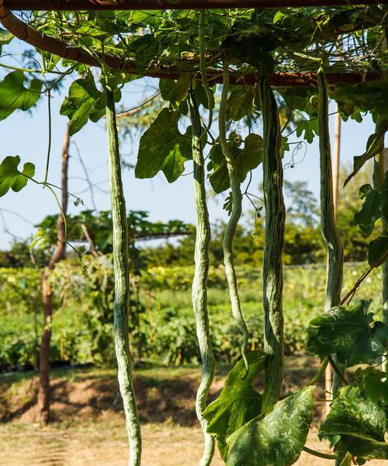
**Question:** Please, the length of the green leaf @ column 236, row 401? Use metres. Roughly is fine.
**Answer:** about 0.22 m

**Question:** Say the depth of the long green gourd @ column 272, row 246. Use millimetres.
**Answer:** about 2089 mm

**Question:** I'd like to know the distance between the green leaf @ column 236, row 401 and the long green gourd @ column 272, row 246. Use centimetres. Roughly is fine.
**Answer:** about 33 cm

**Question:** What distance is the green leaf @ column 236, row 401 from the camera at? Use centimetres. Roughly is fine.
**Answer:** about 213 cm

